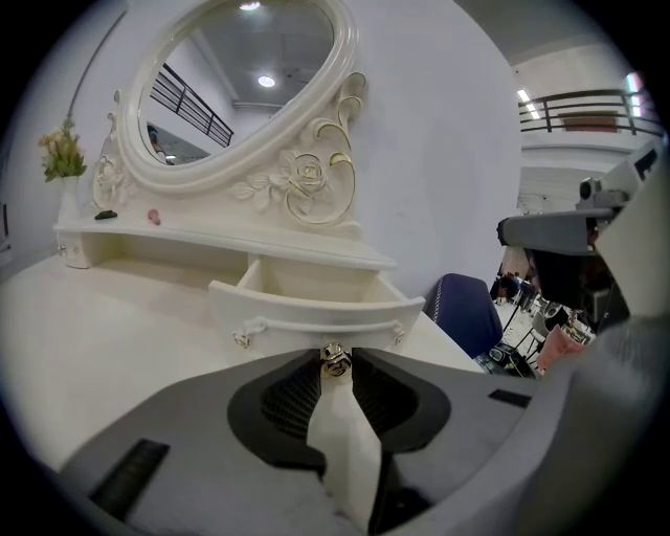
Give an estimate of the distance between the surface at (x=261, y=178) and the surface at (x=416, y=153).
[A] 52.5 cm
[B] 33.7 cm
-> [B] 33.7 cm
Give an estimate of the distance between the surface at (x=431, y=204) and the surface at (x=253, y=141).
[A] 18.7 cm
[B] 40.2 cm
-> [B] 40.2 cm
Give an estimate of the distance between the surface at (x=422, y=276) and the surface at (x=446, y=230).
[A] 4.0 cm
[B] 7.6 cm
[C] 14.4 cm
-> [C] 14.4 cm
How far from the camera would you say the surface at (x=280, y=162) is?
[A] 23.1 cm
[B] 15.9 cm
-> [A] 23.1 cm
